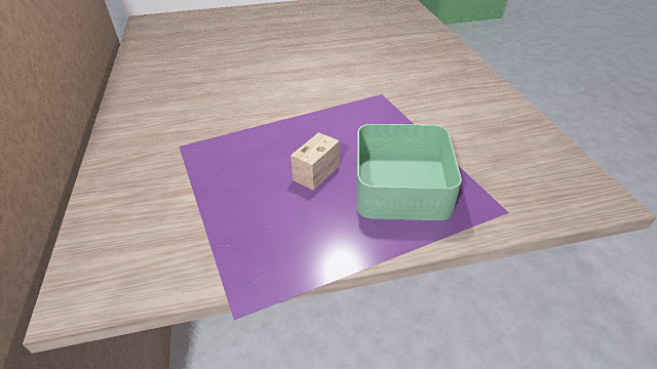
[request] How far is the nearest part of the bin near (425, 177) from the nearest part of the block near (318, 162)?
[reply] 1.3in
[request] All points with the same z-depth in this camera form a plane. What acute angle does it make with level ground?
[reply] 48 deg
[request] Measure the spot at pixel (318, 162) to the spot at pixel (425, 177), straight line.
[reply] 8.0in
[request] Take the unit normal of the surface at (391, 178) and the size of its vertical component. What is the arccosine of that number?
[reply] 0 deg
